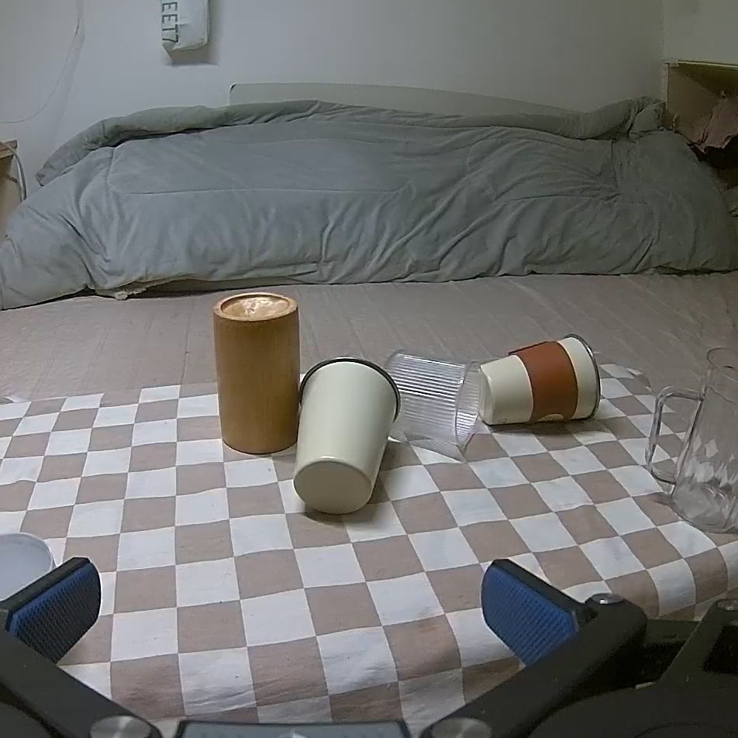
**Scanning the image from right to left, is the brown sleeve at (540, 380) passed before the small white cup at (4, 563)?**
yes

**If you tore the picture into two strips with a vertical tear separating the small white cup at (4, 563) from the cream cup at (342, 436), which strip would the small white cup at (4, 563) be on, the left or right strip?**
left

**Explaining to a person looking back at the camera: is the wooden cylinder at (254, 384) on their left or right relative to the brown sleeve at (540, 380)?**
right

